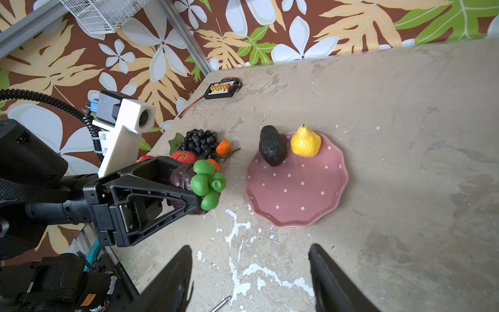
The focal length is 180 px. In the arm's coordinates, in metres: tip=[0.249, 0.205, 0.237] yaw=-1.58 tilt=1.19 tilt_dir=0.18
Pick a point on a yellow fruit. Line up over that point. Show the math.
Yellow fruit: at (306, 143)
Where the gripper would land: (315, 287)
Gap right in the image ≈ 0.041 m (measured parallel to the ground, though from here the point appears left of the landing spot)
Gap up in the image ≈ 0.200 m
Image right, in the arm's axes = (cos(yaw), sin(yaw)) = (cos(-1.58), sin(-1.58)) = (-0.009, -1.000)
Image up, in the arm's axes = (-sin(yaw), cos(yaw)) = (1.000, -0.009)
Move = gap right × image right + gap up × image up = 0.041 × (-0.009, -1.000) + 0.200 × (1.000, -0.009) = (0.200, -0.043) m
Goal = tip + move = (0.249, 0.205) + (0.200, -0.043) = (0.449, 0.162) m
Distance to move = √(0.200² + (-0.043)²) = 0.205 m
Already lined up (within 0.02 m)? 0.205 ≥ 0.02, so no
